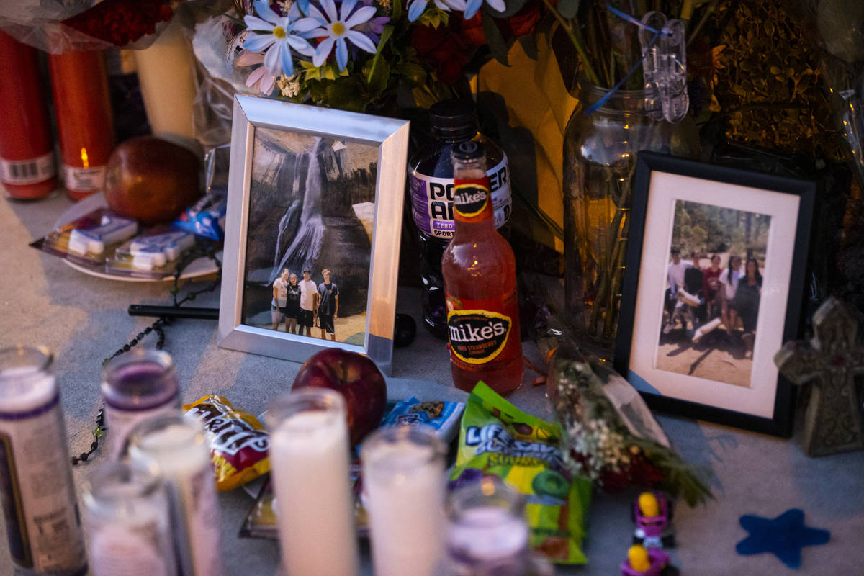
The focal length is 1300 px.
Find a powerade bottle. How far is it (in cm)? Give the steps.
Pixel: (441, 197)
Edges: (428, 328), (463, 100)
Size in pixels = sqrt((463 - 428)^2 + (328 - 100)^2) = 231 px
Actual size: about 22.0 cm
Distance = focal length * actual size / size in pixels = 1300 * 22.0 / 231 = 123.8 cm
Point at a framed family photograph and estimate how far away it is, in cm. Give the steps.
Pixel: (713, 289)
Edges: (713, 165), (716, 421)
Size in pixels = sqrt((716 - 713)^2 + (421 - 165)^2) = 256 px
Actual size: about 22.3 cm
Distance = focal length * actual size / size in pixels = 1300 * 22.3 / 256 = 113.2 cm
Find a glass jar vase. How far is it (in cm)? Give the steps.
Pixel: (608, 199)
Edges: (592, 350), (626, 91)
Size in pixels = sqrt((626 - 592)^2 + (350 - 91)^2) = 261 px
Actual size: about 24.2 cm
Distance = focal length * actual size / size in pixels = 1300 * 24.2 / 261 = 120.5 cm
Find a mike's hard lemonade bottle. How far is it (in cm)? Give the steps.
Pixel: (479, 284)
Edges: (466, 142), (495, 390)
Size in pixels = sqrt((495 - 466)^2 + (390 - 142)^2) = 250 px
Actual size: about 22.6 cm
Distance = focal length * actual size / size in pixels = 1300 * 22.6 / 250 = 117.5 cm
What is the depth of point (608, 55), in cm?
117.4
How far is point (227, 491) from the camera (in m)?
1.121
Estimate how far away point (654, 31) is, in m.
1.110
